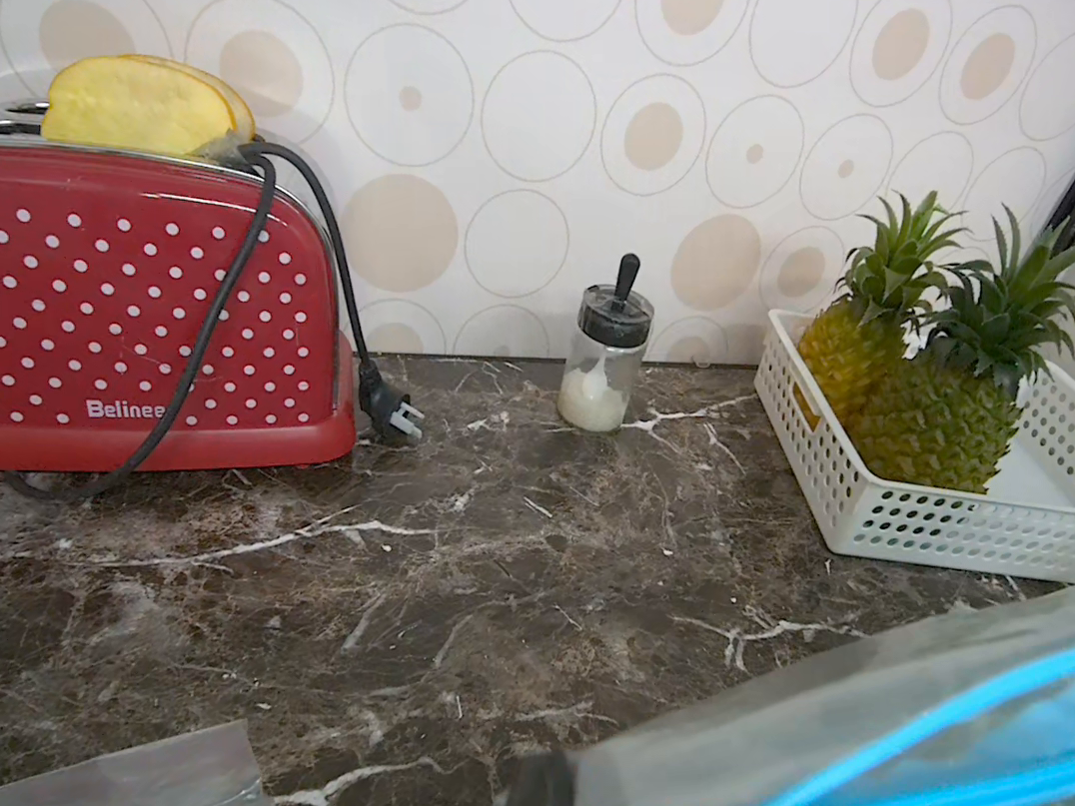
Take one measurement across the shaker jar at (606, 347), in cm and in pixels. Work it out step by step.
Physical size ≈ 14.9 cm
Edge pixels: (586, 428), (631, 254)
Size in pixels = √((631 − 586)² + (428 − 254)²) = 180 px
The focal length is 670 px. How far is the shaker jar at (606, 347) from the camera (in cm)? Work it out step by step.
Distance from the camera = focal length × physical size ÷ size in pixels = 670 × 14.9 ÷ 180 = 55.5 cm
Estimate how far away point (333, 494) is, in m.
0.483
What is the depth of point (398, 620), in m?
0.416
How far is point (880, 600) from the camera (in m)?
0.519
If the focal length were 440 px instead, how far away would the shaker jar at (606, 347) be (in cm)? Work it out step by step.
Distance from the camera = focal length × physical size ÷ size in pixels = 440 × 14.9 ÷ 180 = 36.4 cm
